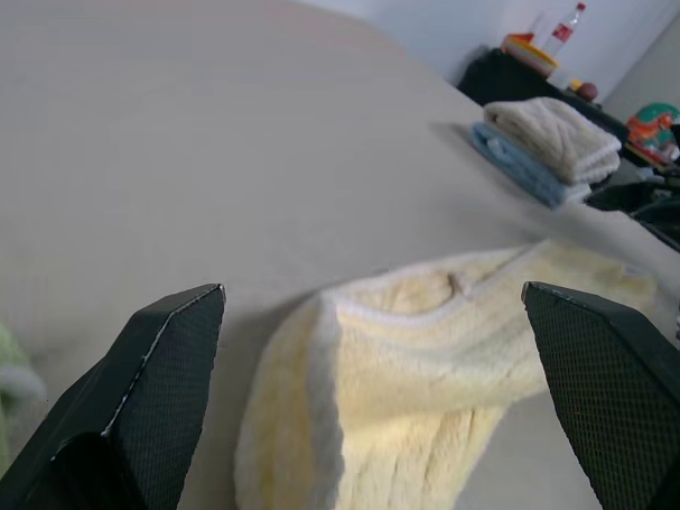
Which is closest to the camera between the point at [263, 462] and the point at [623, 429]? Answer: the point at [623, 429]
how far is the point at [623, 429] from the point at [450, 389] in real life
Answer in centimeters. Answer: about 14 centimetres
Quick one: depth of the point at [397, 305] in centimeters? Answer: about 26 centimetres
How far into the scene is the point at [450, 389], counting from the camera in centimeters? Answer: about 20 centimetres
